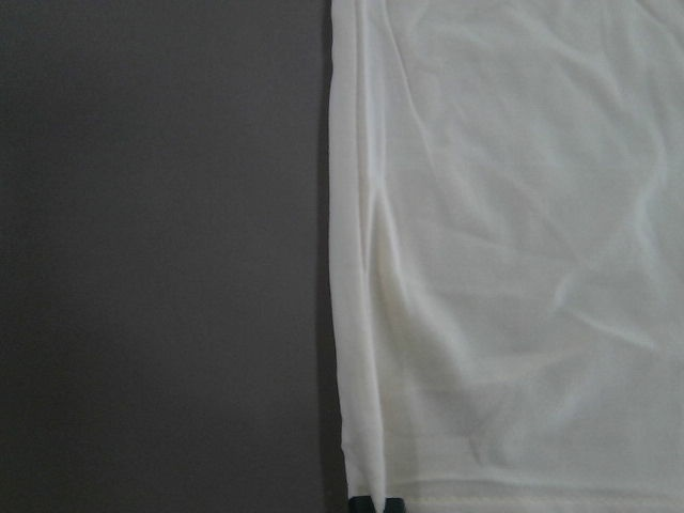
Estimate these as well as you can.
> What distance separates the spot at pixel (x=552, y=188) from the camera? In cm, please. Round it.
18
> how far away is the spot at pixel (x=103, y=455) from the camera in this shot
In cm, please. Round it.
15
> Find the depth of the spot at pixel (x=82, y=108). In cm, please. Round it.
16
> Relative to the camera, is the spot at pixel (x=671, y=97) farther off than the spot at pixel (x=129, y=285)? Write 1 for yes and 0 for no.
1
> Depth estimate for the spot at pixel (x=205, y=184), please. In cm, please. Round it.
17
